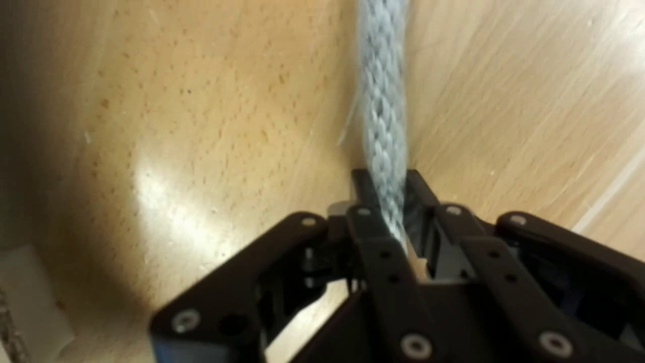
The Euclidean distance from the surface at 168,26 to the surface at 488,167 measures 156mm.
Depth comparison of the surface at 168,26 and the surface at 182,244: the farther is the surface at 182,244.
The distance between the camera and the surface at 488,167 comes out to 176mm.
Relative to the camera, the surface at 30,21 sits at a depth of 153mm.
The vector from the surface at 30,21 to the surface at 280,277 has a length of 152mm.
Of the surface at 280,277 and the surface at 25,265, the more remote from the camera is the surface at 25,265.
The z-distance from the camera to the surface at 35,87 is 160mm.
